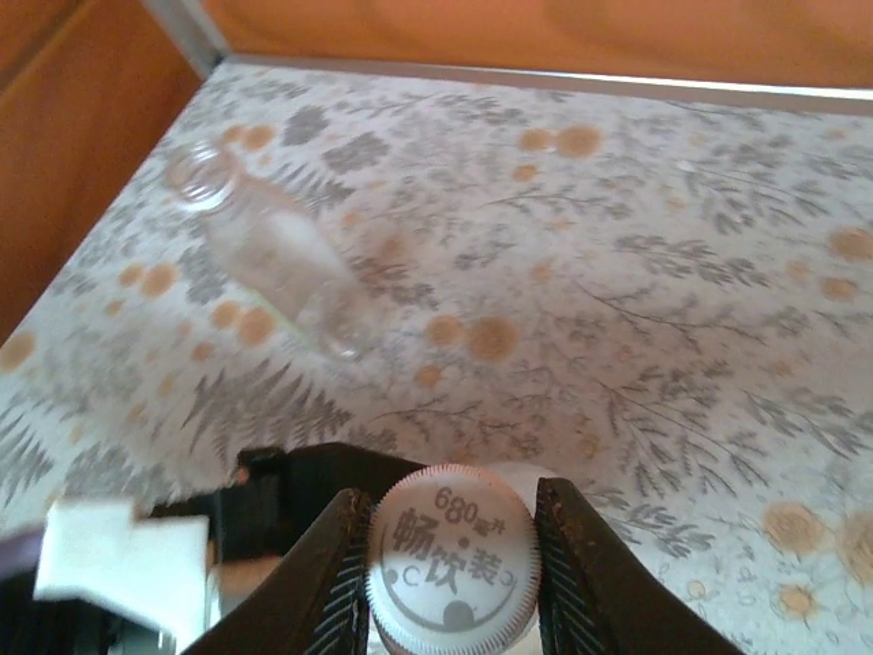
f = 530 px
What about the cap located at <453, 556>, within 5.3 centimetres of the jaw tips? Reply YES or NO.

YES

